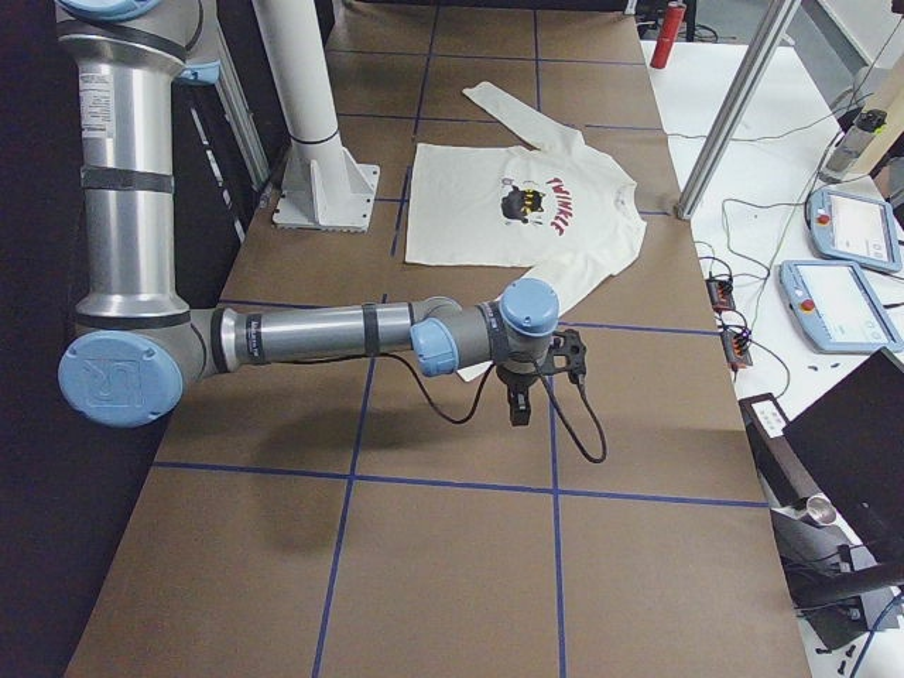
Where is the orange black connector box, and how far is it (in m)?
(719, 290), 1.381 m
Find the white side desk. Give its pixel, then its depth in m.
(747, 208), 1.622 m
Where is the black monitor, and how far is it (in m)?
(852, 438), 0.863 m
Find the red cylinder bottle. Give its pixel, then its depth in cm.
(671, 21), 195.0 cm
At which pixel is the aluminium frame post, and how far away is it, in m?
(769, 34), 1.035 m
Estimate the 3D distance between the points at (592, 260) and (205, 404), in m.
0.972
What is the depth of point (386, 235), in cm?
140.4
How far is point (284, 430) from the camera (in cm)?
107.9
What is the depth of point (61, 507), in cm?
86.9
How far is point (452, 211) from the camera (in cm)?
145.3
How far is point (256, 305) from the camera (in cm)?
126.1
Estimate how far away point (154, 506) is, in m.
0.990
